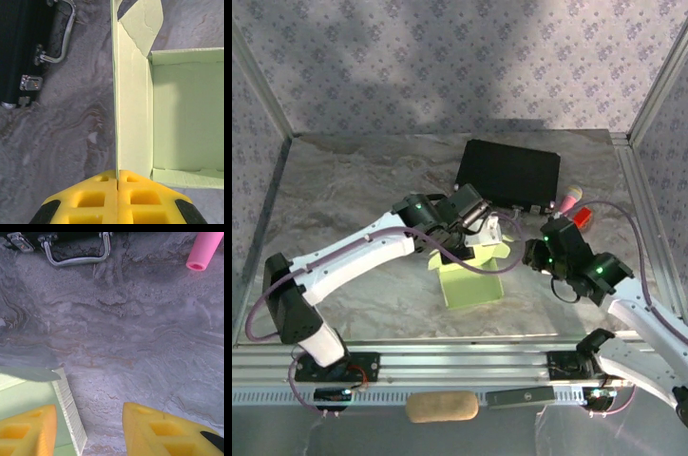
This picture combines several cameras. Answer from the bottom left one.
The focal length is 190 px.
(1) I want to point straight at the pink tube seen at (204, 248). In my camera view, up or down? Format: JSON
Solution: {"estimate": "up"}
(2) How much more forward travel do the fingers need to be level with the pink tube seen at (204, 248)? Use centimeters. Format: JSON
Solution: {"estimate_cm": 15.3}
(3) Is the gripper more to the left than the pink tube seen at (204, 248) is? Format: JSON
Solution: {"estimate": true}
